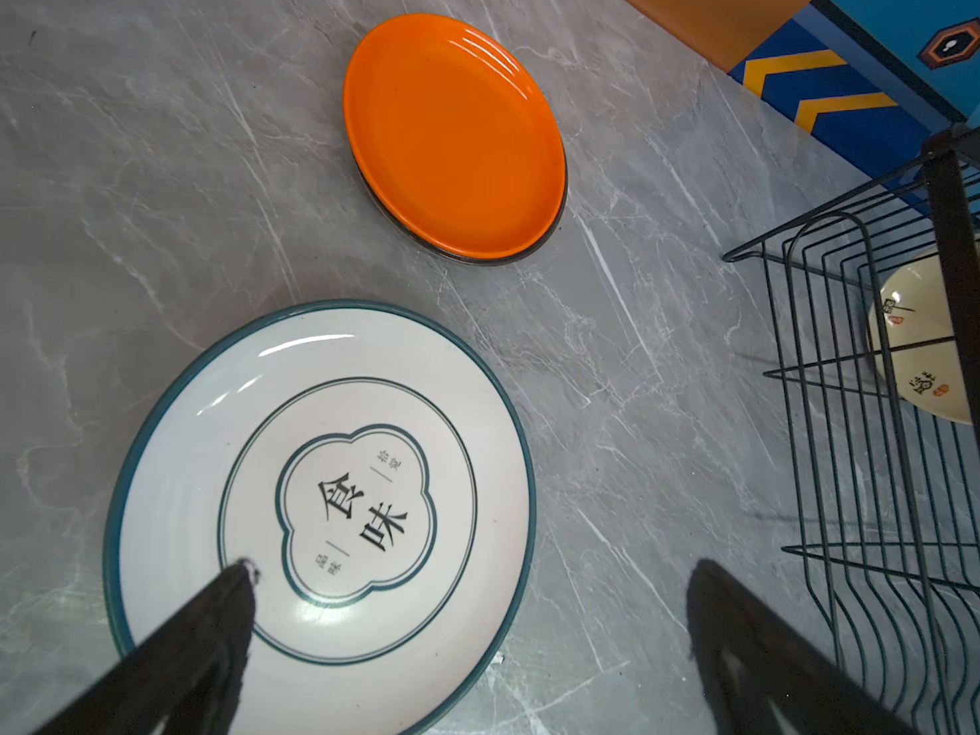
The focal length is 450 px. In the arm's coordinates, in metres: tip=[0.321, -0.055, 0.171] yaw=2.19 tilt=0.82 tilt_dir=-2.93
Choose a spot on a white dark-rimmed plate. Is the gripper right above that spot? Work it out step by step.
White dark-rimmed plate: pixel (327, 488)
Where the gripper would land: (361, 523)
Error right in the picture ≈ -0.017 m
Error up in the picture ≈ 0.016 m
Picture right, in the arm's axes = (cos(yaw), sin(yaw)) = (cos(2.19), sin(2.19)) = (-0.580, 0.814)
Picture up, in the arm's axes = (-sin(yaw), cos(yaw)) = (-0.814, -0.580)
Move = error right * picture right + error up * picture up = -0.017 * (-0.580, 0.814) + 0.016 * (-0.814, -0.580) = (-0.003, -0.023) m
Target = tip + move = (0.321, -0.055) + (-0.003, -0.023) = (0.318, -0.078) m
Length of the move = sqrt((-0.003)^2 + (-0.023)^2) = 0.023 m
Lined up (within 0.02 m)? 0.023 >= 0.02, so no
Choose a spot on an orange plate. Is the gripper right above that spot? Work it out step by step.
Orange plate: pixel (454, 135)
Where the gripper would land: (361, 523)
Error right in the picture ≈ 0.050 m
Error up in the picture ≈ 0.221 m
Picture right, in the arm's axes = (cos(yaw), sin(yaw)) = (cos(2.19), sin(2.19)) = (-0.580, 0.814)
Picture up, in the arm's axes = (-sin(yaw), cos(yaw)) = (-0.814, -0.580)
Move = error right * picture right + error up * picture up = 0.050 * (-0.580, 0.814) + 0.221 * (-0.814, -0.580) = (-0.209, -0.087) m
Target = tip + move = (0.321, -0.055) + (-0.209, -0.087) = (0.112, -0.142) m
Length of the move = sqrt((-0.209)^2 + (-0.087)^2) = 0.226 m
Lined up (within 0.02 m)? 0.226 >= 0.02, so no
